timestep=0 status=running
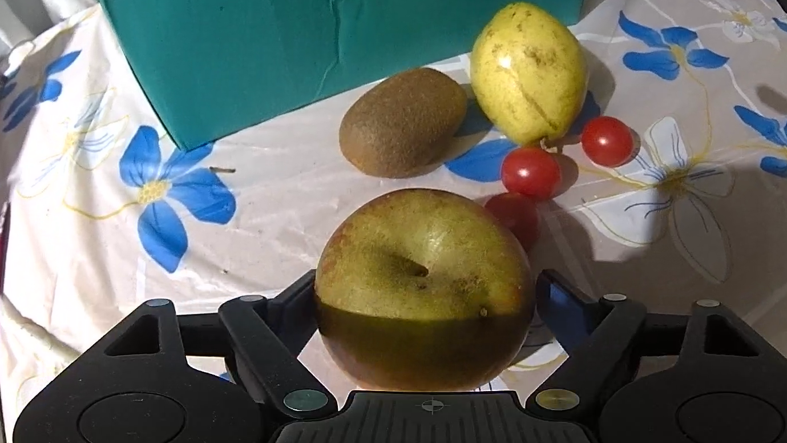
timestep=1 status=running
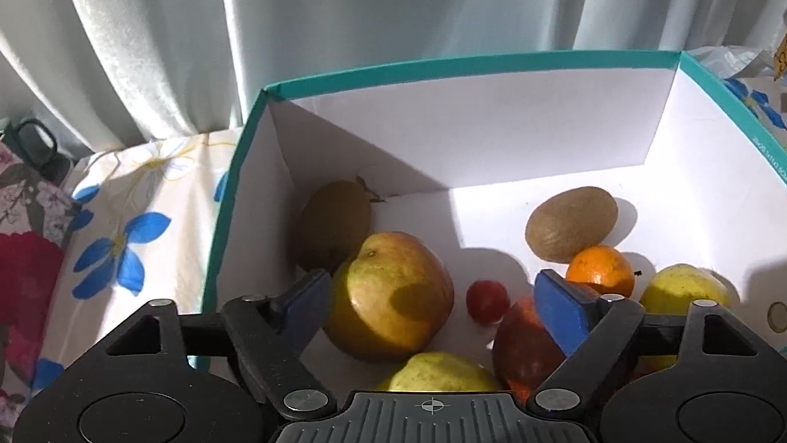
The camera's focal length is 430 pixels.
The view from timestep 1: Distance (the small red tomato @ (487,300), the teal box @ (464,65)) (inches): 5
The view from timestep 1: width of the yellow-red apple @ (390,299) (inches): 2
